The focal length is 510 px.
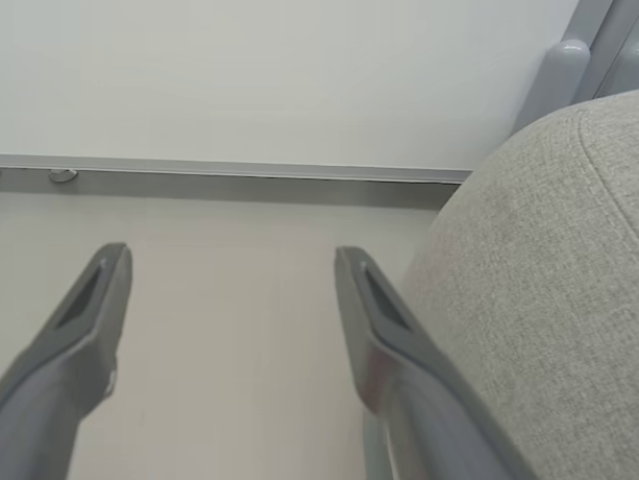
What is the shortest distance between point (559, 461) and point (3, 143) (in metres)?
0.60

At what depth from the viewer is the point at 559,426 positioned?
0.20 metres

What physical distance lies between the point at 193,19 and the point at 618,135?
1.192 ft

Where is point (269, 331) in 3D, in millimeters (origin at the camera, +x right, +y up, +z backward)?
(-52, -94, -532)

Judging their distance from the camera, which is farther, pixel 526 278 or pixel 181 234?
pixel 181 234

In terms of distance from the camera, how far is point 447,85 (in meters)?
0.54

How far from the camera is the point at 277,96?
530 mm

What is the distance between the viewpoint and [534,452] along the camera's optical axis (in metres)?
0.20

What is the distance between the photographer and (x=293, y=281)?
1.899 feet

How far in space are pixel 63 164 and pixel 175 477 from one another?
0.38 m

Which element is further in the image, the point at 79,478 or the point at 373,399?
the point at 79,478

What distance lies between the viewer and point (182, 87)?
1.680ft

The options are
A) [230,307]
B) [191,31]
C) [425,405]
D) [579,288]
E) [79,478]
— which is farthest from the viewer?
[230,307]

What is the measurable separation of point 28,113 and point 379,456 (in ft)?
1.63

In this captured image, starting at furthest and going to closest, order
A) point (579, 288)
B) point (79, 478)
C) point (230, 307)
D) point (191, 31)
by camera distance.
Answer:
point (230, 307), point (191, 31), point (79, 478), point (579, 288)

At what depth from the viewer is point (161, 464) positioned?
42.9 centimetres

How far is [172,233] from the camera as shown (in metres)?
0.61

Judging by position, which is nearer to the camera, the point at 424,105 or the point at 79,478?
the point at 79,478

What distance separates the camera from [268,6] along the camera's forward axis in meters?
0.46

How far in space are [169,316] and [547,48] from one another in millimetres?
451

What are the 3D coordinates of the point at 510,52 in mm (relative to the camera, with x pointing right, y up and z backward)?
(176, 177, -517)

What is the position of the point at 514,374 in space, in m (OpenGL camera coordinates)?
(0.074, -0.052, -0.220)

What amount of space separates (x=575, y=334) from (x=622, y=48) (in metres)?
0.42
